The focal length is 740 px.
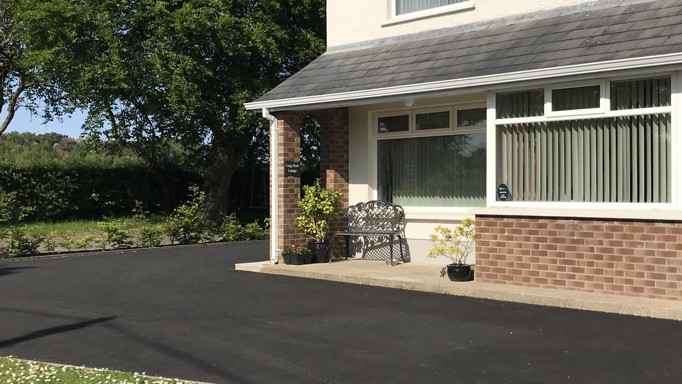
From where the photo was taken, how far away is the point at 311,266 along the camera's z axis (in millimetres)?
12705

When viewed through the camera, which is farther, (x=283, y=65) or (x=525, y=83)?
(x=283, y=65)

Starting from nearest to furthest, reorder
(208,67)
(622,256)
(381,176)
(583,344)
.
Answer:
(583,344) → (622,256) → (381,176) → (208,67)

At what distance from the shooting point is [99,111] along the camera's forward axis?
22950mm

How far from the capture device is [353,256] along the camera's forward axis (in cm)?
1387

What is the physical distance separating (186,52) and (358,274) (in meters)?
12.4

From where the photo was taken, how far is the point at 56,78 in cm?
2347

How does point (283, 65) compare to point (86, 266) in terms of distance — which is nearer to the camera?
point (86, 266)

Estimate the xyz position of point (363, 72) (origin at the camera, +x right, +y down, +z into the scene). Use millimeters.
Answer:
(394, -2037, 12522)

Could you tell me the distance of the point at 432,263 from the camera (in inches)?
498

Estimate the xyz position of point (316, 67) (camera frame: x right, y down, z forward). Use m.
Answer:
(-0.47, -2.37, 14.03)

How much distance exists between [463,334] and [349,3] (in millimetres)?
8491

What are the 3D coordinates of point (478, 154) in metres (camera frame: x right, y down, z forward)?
(2.30, -0.63, 12.19)

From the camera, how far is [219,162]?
25.4 meters

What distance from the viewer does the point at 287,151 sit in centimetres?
1337

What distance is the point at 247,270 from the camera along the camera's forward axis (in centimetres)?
1335

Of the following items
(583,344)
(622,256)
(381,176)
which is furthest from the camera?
(381,176)

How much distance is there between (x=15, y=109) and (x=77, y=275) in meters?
18.0

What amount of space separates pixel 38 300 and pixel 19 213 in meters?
13.5

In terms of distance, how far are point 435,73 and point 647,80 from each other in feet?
10.5

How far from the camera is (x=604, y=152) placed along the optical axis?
926 centimetres

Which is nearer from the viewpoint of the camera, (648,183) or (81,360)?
(81,360)

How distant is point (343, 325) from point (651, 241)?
377 centimetres
